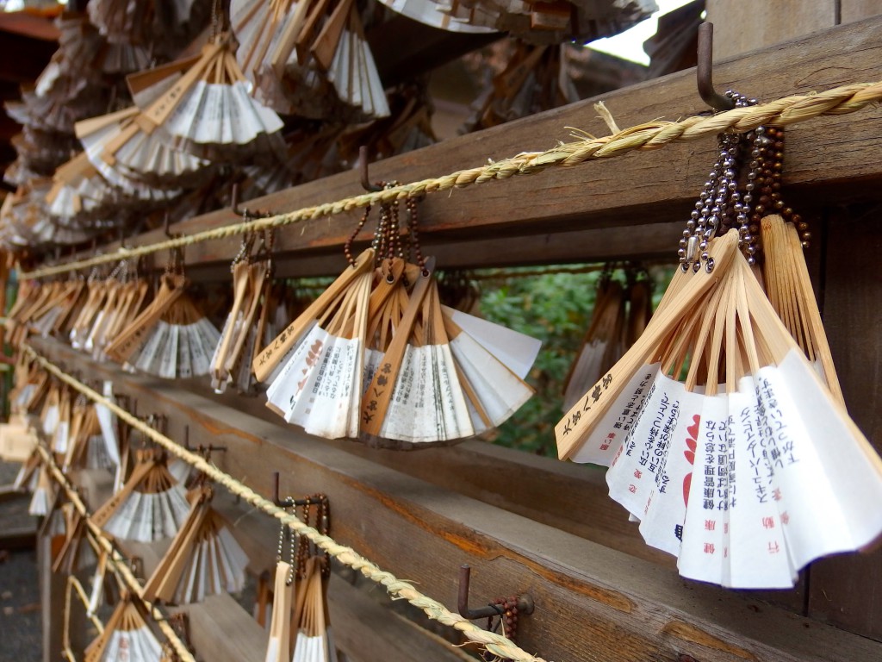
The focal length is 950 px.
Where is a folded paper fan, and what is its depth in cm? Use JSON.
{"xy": [796, 296], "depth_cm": 32.5}
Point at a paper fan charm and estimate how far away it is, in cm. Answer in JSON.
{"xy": [241, 321], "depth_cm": 55.2}
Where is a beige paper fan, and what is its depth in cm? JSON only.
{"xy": [145, 503], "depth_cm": 70.5}
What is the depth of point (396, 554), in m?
0.446
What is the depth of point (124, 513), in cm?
69.7
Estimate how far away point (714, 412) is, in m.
0.321
